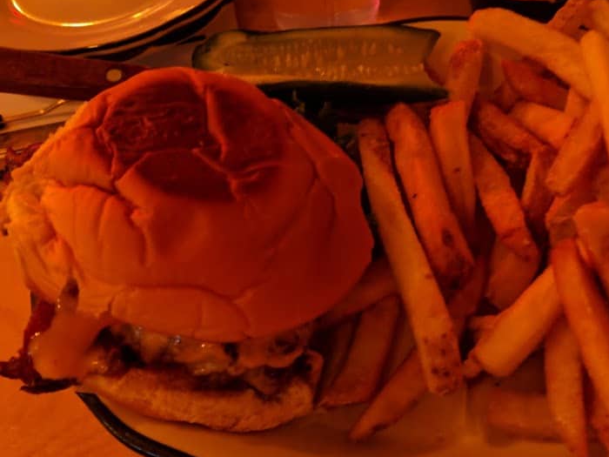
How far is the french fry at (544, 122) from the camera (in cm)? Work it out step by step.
Edges: (515, 104), (566, 135)
Physical span ≈ 2.6 cm
Apparent span = √((566 - 515)² + (135 - 104)²) = 60 px
Focal length ≈ 880 px
Distance = focal length · physical span / apparent span = 880 · 2.6 / 60 = 38.1 cm
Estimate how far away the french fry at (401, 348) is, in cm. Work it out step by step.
Edges: (404, 311), (385, 379)
Physical span ≈ 3.0 cm
Apparent span = √((404 - 385)² + (379 - 311)²) = 71 px
Distance = focal length · physical span / apparent span = 880 · 3.0 / 71 = 37.2 cm
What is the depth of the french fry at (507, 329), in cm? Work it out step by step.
Edges: (465, 375), (556, 285)
Physical span ≈ 4.7 cm
Apparent span = √((556 - 465)² + (375 - 285)²) = 128 px
Distance = focal length · physical span / apparent span = 880 · 4.7 / 128 = 32.3 cm
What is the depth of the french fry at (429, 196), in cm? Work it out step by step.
Edges: (394, 106), (458, 284)
Physical span ≈ 7.5 cm
Apparent span = √((458 - 394)² + (284 - 106)²) = 189 px
Distance = focal length · physical span / apparent span = 880 · 7.5 / 189 = 34.9 cm
